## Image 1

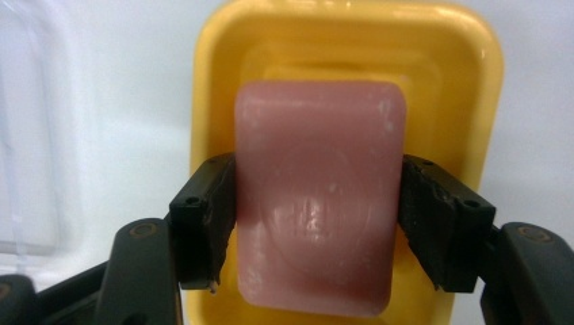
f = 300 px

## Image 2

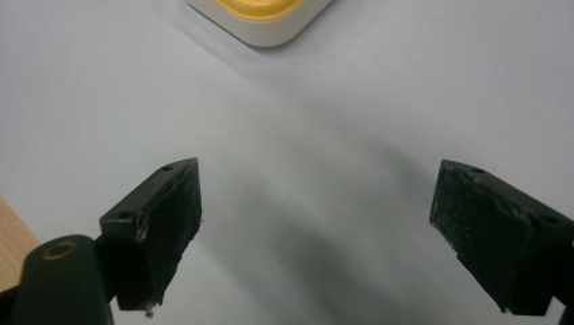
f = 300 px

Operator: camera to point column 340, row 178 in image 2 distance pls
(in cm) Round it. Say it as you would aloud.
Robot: fifteen centimetres
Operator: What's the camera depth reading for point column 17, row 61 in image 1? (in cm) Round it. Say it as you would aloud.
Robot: fourteen centimetres
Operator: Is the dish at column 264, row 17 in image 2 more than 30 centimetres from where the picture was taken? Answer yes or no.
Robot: no
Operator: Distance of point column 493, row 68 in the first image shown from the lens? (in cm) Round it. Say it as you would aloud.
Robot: eight centimetres
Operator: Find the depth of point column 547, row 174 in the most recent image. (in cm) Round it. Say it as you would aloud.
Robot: fourteen centimetres
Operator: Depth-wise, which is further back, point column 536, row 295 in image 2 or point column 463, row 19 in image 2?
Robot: point column 463, row 19 in image 2
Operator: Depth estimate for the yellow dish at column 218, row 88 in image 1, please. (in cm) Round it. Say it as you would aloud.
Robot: ten centimetres
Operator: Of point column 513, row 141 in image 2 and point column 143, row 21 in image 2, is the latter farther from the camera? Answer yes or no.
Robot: yes
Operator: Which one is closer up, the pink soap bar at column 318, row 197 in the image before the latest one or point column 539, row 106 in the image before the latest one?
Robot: the pink soap bar at column 318, row 197 in the image before the latest one
